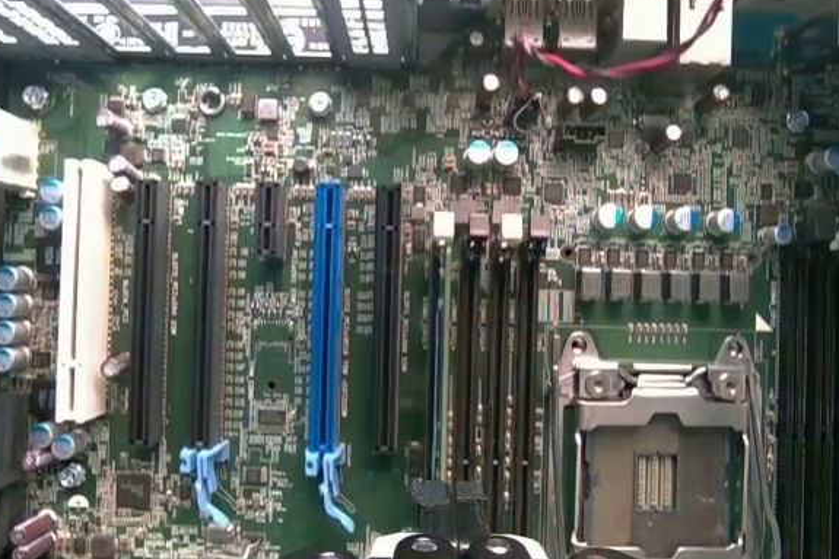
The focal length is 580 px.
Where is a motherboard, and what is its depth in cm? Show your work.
Position in the image: (324, 292)
Edge pixels: (9, 345), (776, 327)
Apparent span = √((776 − 9)² + (345 − 327)²) = 767 px
Physical span ≈ 27.1 cm
Depth = focal length × physical span / apparent span = 580 × 27.1 / 767 = 20.5 cm
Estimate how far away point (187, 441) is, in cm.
20.1
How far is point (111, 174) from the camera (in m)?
0.197
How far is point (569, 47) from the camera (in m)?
0.190
